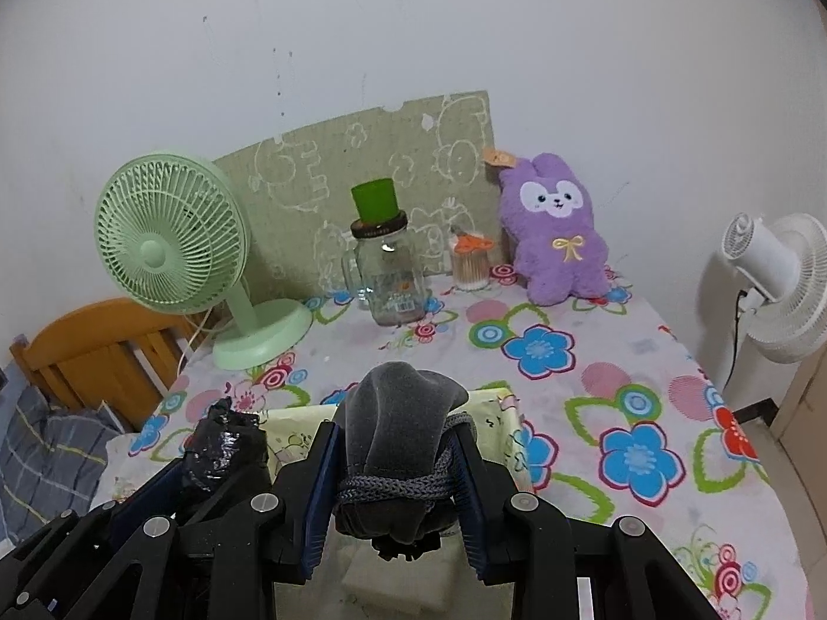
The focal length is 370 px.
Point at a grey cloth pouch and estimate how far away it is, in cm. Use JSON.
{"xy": [394, 415], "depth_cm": 9.9}
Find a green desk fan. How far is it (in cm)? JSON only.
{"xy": [171, 225], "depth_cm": 33.1}
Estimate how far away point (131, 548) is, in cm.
5.5
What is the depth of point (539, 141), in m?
0.463
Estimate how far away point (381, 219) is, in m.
0.423
